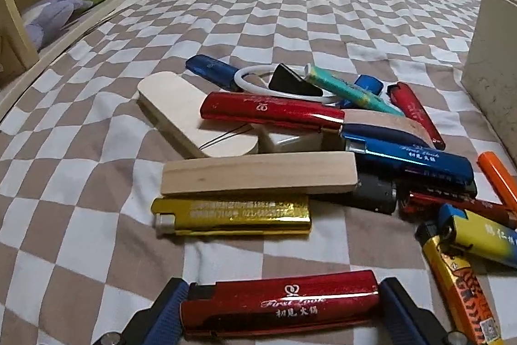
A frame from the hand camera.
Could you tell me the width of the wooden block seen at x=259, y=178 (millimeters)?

The wooden block seen at x=259, y=178: about 20 mm.

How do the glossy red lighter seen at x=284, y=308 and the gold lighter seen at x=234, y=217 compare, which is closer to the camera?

The glossy red lighter is in front.

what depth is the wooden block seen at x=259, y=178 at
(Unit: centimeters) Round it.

Maybe 13 cm.

